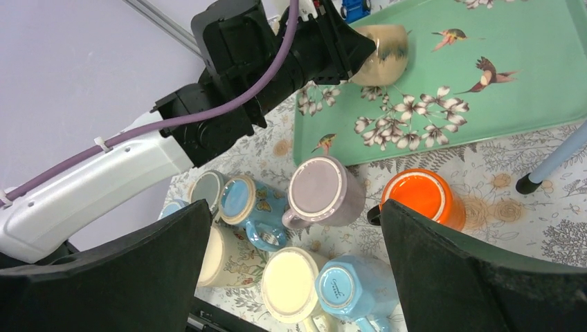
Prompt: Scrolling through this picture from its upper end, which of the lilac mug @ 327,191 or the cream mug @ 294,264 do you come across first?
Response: The lilac mug

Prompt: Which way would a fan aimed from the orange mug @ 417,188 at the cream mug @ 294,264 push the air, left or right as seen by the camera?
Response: Left

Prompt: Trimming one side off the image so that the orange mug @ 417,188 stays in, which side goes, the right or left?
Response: Left

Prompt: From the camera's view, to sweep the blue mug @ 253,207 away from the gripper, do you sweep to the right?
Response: No

